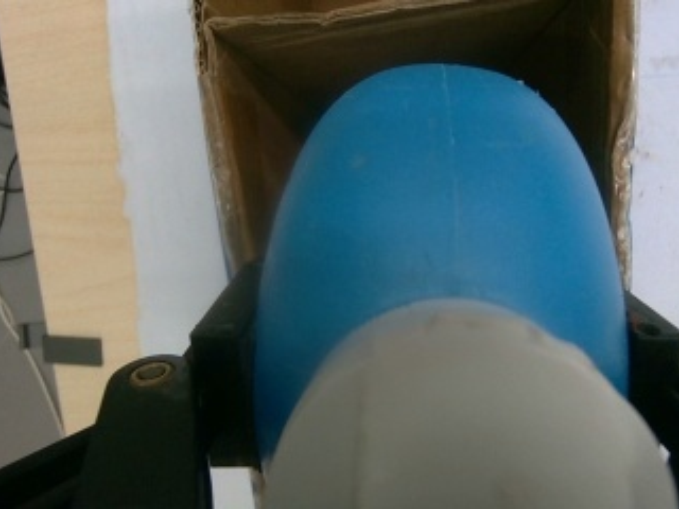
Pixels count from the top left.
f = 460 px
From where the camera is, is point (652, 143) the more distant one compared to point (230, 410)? Yes.
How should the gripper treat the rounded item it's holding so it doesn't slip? Keep a firm, even squeeze on both sides without crushing it, since its surface looks smooth.
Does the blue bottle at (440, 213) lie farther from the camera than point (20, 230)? No.
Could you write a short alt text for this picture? A robot gripper holds a smooth, two-tone rounded object above an open container on a table.
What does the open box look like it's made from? It looks like brown corrugated cardboard.
